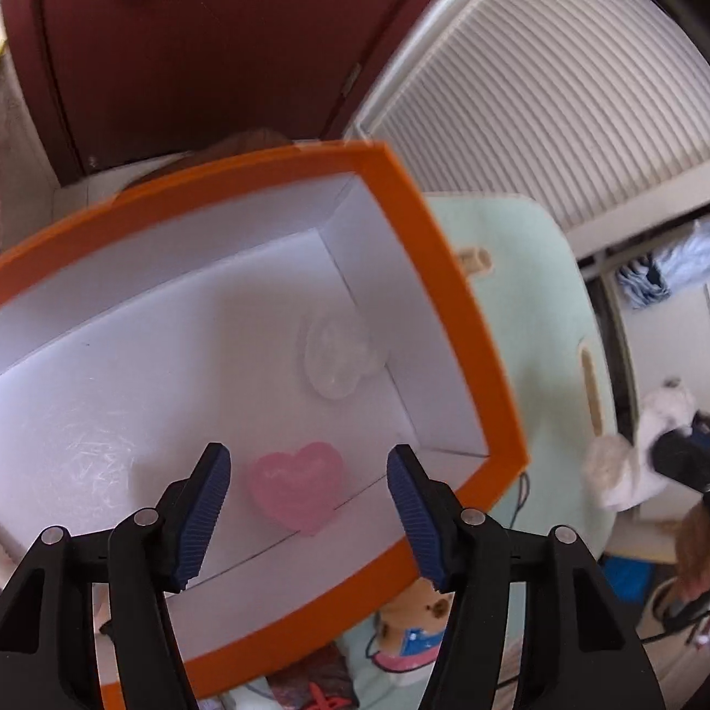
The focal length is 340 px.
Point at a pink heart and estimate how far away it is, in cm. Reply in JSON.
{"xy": [300, 483], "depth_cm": 13.3}
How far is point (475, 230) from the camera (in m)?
0.194
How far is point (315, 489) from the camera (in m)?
0.135
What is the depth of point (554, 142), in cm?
34.9
